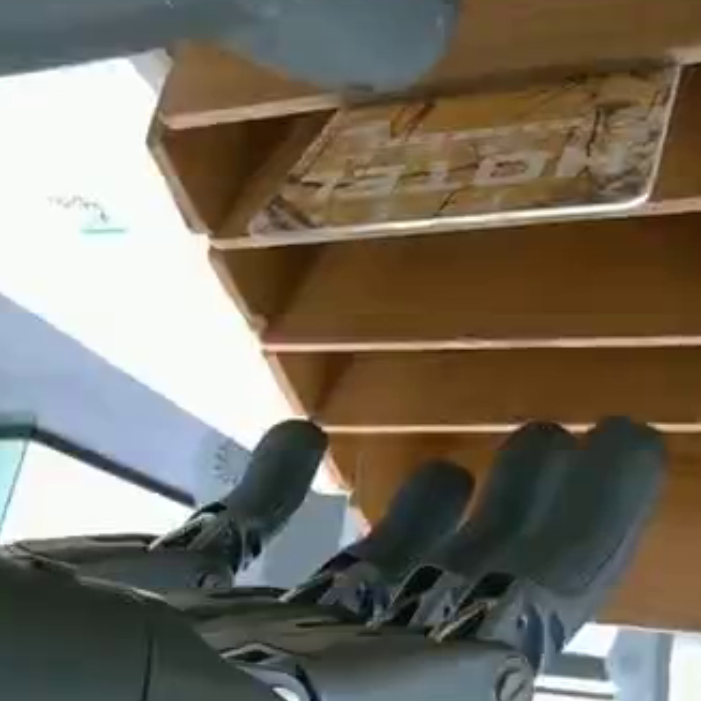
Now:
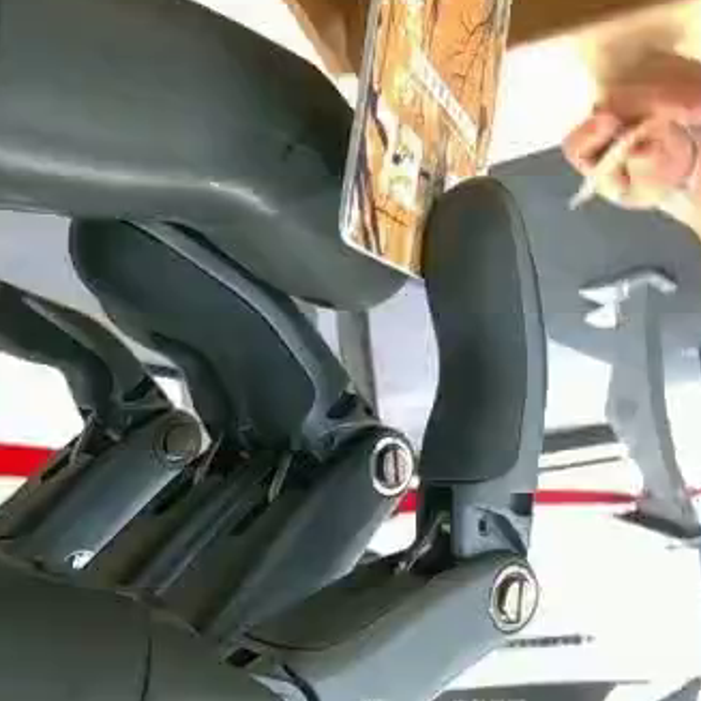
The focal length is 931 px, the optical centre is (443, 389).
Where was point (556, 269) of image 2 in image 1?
hidden
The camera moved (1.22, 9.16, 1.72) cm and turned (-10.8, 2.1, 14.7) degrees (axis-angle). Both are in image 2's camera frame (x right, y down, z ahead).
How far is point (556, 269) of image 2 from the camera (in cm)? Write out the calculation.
Same point in image 1: hidden, so can't triangulate
Depth ≈ 350.0 cm
